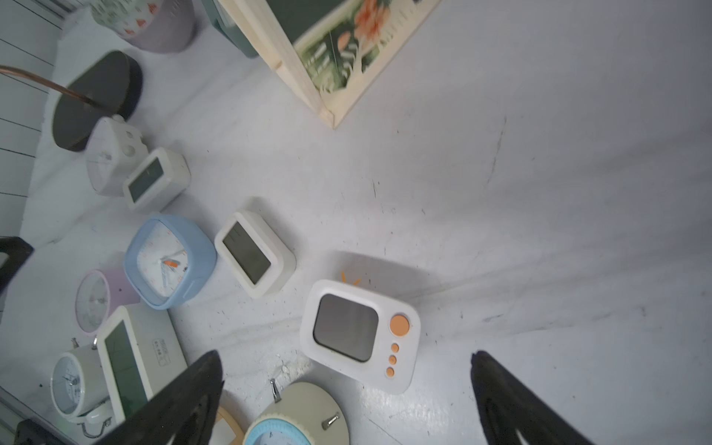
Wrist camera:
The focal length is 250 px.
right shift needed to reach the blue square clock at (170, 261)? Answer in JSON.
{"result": false}
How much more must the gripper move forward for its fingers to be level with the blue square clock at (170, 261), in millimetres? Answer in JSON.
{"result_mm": 178}
